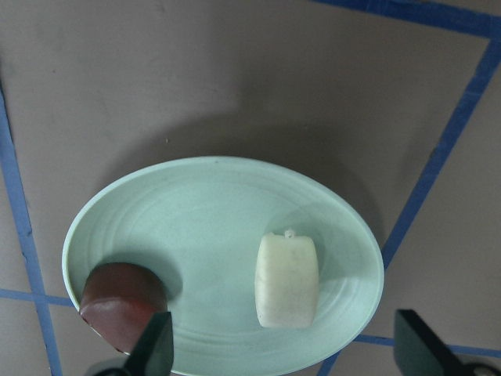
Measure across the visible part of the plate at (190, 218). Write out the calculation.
Actual size ≈ 18.9 cm
Edge pixels: (63, 266), (382, 266)
Apparent size = 382 - 63 = 319 px
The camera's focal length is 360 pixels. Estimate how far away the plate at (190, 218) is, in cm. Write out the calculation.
Distance from the camera = focal length × actual size / apparent size = 360 × 18.9 / 319 = 21.3 cm
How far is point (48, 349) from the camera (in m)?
0.31
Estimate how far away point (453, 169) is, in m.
0.20
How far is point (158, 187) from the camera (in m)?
0.21
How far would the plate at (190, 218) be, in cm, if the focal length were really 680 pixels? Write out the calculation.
Distance from the camera = focal length × actual size / apparent size = 680 × 18.9 / 319 = 40.3 cm
